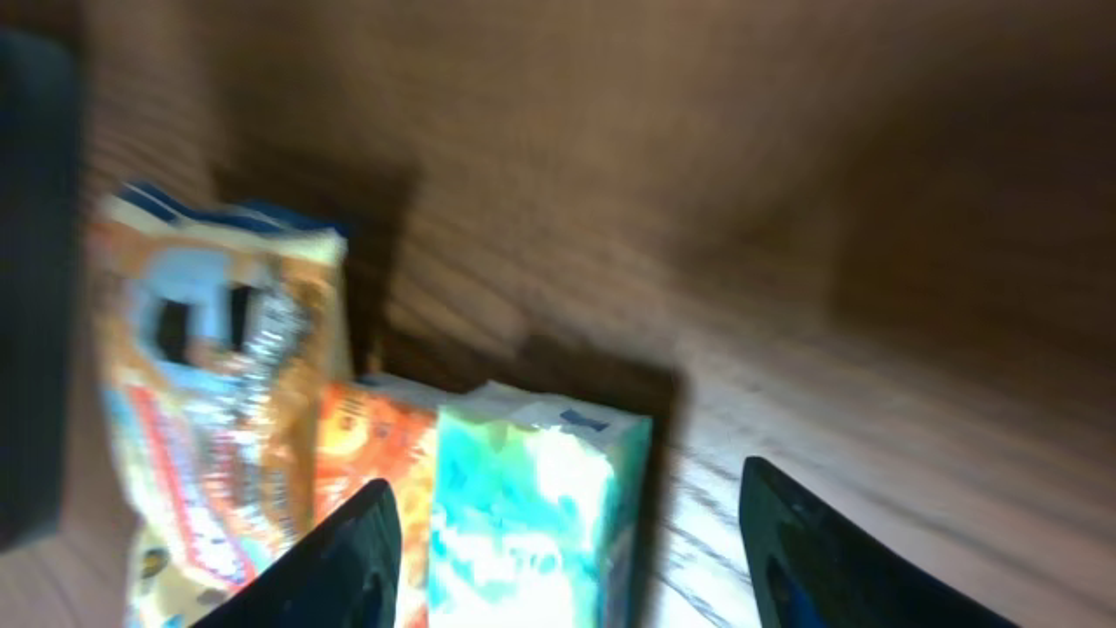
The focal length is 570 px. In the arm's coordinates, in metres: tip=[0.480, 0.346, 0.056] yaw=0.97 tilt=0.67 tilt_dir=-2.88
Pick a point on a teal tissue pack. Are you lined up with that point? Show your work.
Teal tissue pack: pixel (541, 452)
Going straight down, the gripper lands at: (672, 445)
Offset right in the image ≈ -0.021 m
Offset up in the image ≈ 0.001 m
Image right, in the arm's axes = (cos(yaw), sin(yaw)) = (cos(0.97), sin(0.97)) = (0.565, 0.825)
Image up, in the arm's axes = (-sin(yaw), cos(yaw)) = (-0.825, 0.565)
Move = offset right × image right + offset up × image up = -0.021 × (0.565, 0.825) + 0.001 × (-0.825, 0.565) = (-0.013, -0.017) m
Goal = tip + move = (0.480, 0.346) + (-0.013, -0.017) = (0.467, 0.329) m
Distance to move = √((-0.013)² + (-0.017)²) = 0.021 m
Lined up (within 0.02 m)? 0.021 ≥ 0.02, so no
